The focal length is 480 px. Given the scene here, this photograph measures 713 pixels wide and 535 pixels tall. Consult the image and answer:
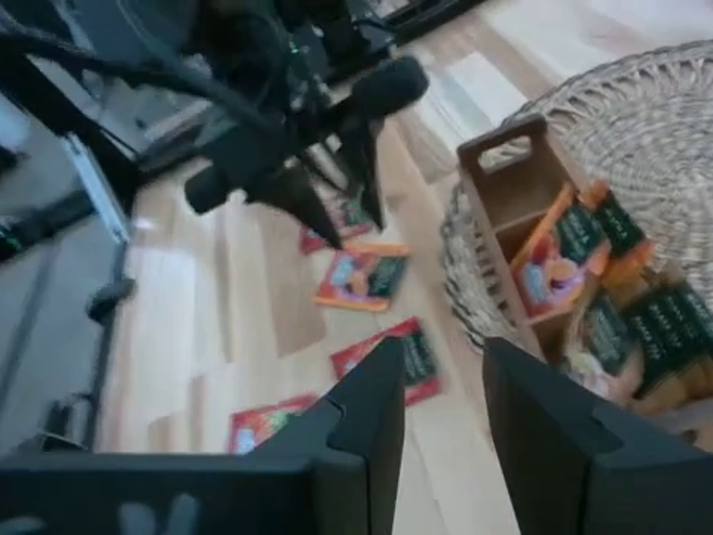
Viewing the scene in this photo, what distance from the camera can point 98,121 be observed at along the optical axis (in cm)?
67.5

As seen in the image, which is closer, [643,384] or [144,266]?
[643,384]

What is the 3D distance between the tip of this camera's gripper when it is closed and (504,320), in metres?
0.239

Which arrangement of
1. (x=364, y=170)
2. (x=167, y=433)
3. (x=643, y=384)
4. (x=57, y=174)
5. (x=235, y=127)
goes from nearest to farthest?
(x=643, y=384) → (x=235, y=127) → (x=364, y=170) → (x=167, y=433) → (x=57, y=174)

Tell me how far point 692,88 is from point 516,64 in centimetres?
18.7

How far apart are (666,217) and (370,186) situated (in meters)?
0.209

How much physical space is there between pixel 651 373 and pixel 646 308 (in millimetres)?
35

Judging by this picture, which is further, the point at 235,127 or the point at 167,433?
the point at 167,433

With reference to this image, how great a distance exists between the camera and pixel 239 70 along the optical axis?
296mm

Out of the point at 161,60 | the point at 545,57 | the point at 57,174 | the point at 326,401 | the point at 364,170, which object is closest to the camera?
the point at 326,401

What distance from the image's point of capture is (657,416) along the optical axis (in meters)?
0.194

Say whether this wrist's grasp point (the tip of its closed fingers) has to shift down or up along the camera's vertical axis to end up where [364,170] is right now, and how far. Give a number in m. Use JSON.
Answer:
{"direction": "up", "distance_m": 0.085}

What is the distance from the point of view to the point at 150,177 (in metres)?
0.724

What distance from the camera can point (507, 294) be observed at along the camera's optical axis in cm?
28.8

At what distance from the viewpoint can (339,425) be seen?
0.066 meters

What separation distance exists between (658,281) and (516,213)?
0.162 meters

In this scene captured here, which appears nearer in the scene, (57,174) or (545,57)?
(545,57)

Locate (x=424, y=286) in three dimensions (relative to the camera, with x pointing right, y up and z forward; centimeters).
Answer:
(5.5, -1.5, 38.7)

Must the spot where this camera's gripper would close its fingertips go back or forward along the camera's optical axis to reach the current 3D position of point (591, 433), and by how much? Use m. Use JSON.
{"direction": "back", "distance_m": 0.047}

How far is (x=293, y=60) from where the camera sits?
1.011 ft

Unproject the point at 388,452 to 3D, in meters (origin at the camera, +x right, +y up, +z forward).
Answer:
(0.005, -0.029, 0.076)

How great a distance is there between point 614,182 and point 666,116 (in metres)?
0.081

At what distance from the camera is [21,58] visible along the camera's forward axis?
0.588m

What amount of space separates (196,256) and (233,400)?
0.687ft

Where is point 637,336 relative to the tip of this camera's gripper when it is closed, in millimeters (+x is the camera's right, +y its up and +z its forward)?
(110, -13, 104)

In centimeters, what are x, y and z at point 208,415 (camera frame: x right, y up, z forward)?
(-12.0, -12.1, 40.5)

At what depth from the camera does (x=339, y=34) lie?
0.634 m
